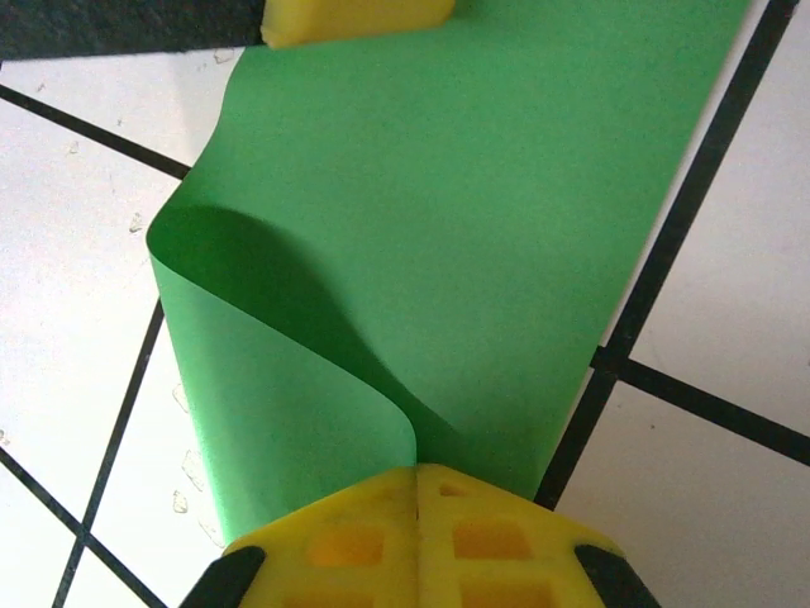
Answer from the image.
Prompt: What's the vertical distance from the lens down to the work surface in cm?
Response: The camera is at 9.1 cm.

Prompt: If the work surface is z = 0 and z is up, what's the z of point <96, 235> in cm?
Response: It's 0.0 cm up.

